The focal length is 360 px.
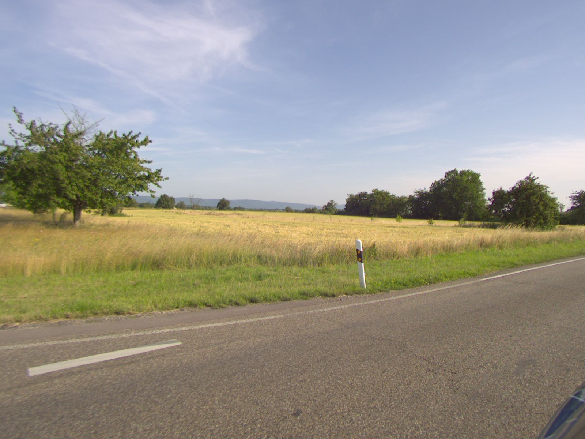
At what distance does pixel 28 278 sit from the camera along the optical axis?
367 inches

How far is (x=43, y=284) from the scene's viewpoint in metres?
8.83

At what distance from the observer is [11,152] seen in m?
20.2

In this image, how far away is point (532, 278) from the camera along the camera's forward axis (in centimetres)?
926

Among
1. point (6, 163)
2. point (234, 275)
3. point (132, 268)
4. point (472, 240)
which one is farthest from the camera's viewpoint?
point (6, 163)

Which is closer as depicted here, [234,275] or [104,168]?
[234,275]

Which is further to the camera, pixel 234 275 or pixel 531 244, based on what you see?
pixel 531 244

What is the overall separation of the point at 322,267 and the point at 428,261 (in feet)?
11.9

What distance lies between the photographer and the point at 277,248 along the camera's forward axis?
1338 cm

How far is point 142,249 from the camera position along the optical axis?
1176cm

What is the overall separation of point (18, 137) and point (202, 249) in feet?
67.5

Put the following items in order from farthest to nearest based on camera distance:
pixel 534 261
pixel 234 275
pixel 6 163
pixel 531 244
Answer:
pixel 6 163
pixel 531 244
pixel 534 261
pixel 234 275

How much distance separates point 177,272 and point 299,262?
12.8 ft

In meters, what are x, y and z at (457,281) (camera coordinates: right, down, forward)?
(3.98, 1.43, 8.79)

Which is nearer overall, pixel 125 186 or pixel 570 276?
pixel 570 276

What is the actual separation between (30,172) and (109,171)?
586cm

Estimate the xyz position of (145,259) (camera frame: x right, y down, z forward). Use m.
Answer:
(-4.42, 1.15, 10.88)

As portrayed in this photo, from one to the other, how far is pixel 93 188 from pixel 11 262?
14254mm

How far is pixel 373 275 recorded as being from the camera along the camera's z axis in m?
9.02

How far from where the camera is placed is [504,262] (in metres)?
11.7

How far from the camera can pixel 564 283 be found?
8.39m

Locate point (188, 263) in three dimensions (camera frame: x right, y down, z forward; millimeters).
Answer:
(-3239, 1312, 11261)

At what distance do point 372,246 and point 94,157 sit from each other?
17868mm
